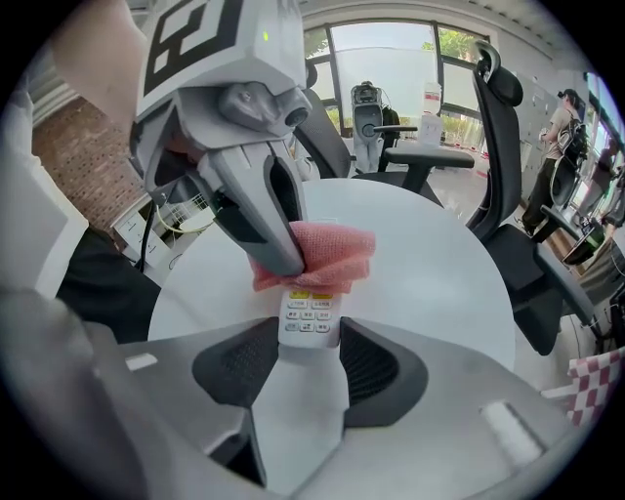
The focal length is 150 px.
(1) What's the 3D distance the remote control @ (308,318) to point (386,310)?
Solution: ~7.9 centimetres
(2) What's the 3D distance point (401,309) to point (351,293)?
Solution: ~5.2 centimetres
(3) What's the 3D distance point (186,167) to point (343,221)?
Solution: ~20.0 centimetres
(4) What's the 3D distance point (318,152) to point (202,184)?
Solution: ~45.2 centimetres
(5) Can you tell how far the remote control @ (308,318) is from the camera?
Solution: ~9.7 centimetres
